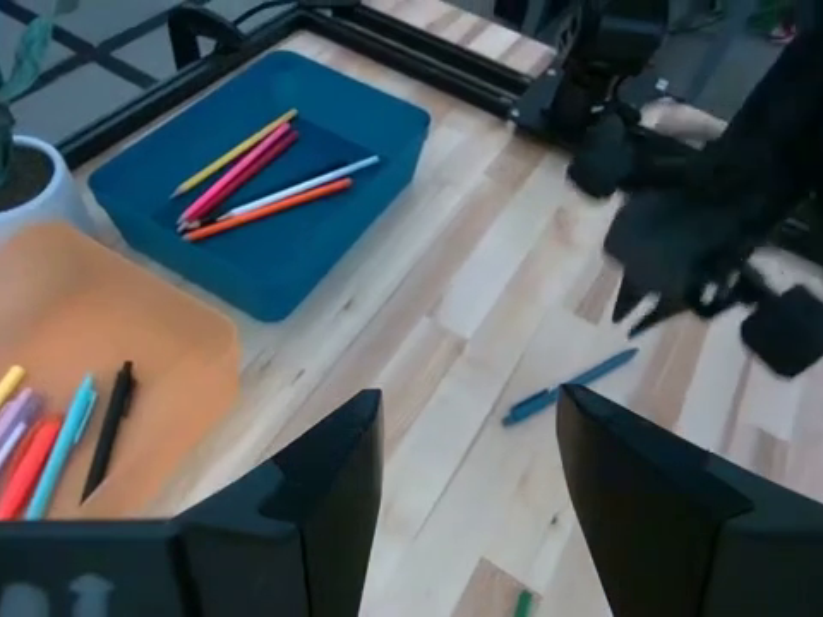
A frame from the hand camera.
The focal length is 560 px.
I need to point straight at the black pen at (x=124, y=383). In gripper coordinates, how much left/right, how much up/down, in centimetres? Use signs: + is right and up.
[-22.3, -12.8]
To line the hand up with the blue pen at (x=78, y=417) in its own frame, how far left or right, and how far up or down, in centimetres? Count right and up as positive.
[-24.5, -14.1]
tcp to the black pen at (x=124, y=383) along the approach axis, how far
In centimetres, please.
26.1
